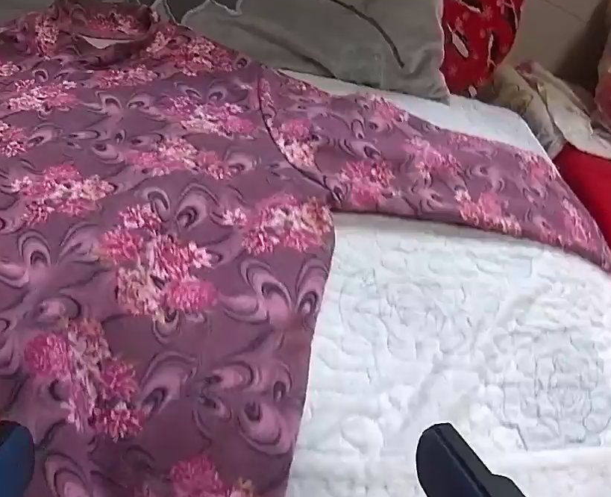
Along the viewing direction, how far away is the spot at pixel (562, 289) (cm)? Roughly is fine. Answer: It's 32 cm away.
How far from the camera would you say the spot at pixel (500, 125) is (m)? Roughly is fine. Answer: About 0.52 m.
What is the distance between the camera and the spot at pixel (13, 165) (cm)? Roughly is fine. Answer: It's 26 cm away.
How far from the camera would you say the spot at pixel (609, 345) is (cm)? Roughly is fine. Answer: Around 30 cm.
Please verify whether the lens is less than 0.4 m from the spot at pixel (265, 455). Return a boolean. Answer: true
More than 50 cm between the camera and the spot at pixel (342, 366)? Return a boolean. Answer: false
